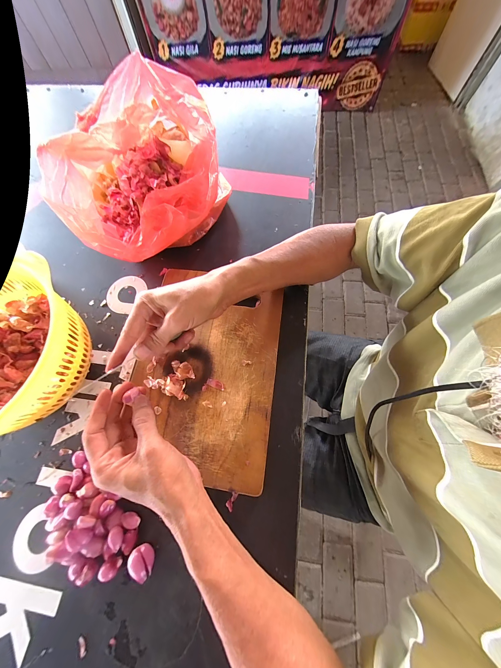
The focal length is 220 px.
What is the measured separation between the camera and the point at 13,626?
0.789 feet

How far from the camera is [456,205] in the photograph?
24.6 cm

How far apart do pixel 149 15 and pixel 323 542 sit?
9.948 ft

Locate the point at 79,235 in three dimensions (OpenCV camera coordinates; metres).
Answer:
(-0.233, -0.134, 0.303)

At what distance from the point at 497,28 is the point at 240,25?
4.856ft

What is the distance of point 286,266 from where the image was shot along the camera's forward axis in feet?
0.985

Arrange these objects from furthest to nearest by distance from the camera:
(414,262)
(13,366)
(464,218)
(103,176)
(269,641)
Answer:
(103,176) → (13,366) → (414,262) → (464,218) → (269,641)

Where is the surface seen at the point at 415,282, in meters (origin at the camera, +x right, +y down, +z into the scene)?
(0.212, -0.066, 0.287)

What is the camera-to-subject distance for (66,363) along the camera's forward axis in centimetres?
26.2

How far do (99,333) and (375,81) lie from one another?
89.28 inches

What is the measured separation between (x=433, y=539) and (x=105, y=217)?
0.645 m

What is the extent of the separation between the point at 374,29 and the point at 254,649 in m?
2.280

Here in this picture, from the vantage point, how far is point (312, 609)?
2.611ft

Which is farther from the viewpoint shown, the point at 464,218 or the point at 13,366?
the point at 13,366

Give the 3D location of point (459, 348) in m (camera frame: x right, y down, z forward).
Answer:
(0.219, 0.015, 0.234)

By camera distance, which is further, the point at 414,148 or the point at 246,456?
the point at 414,148

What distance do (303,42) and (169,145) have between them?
1.984 metres

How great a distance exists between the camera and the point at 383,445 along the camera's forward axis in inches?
12.57

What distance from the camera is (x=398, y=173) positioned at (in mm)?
1457

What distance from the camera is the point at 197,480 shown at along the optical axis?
236 millimetres

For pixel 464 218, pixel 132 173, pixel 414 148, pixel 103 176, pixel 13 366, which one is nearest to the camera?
pixel 464 218

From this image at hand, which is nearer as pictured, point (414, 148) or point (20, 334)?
point (20, 334)

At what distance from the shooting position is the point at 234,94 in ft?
1.742
